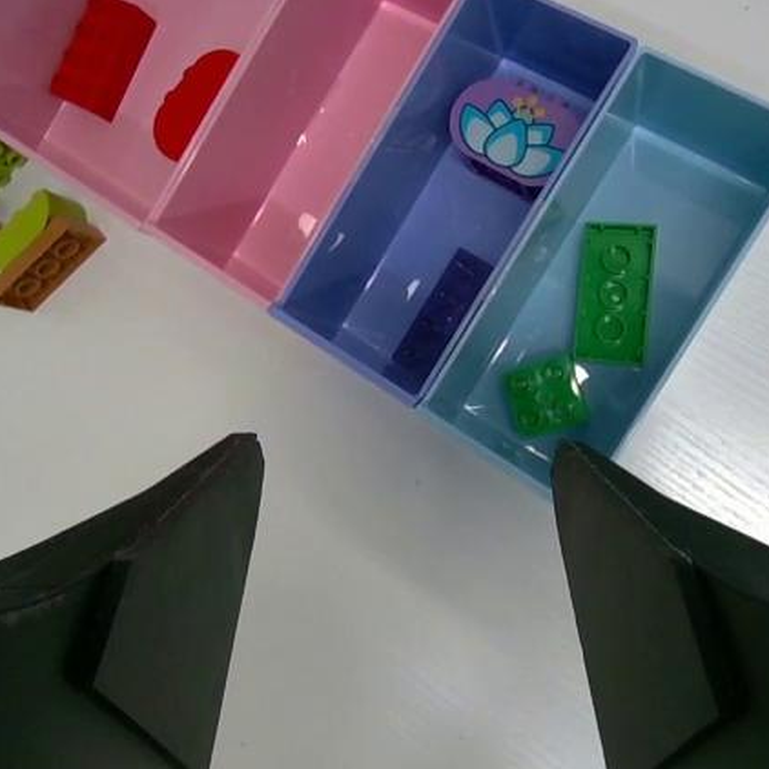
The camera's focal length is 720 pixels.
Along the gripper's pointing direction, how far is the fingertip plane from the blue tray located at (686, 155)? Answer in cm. about 20.4 cm
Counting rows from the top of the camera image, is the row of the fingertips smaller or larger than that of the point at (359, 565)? smaller
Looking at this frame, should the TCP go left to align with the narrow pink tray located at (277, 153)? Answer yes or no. yes
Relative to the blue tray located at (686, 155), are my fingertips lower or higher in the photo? lower
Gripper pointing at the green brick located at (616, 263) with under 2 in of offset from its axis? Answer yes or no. no
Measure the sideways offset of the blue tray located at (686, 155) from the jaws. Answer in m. right by 0.131 m
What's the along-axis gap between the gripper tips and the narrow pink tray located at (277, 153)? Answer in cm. about 24.2 cm
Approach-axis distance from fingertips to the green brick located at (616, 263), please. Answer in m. about 0.162 m
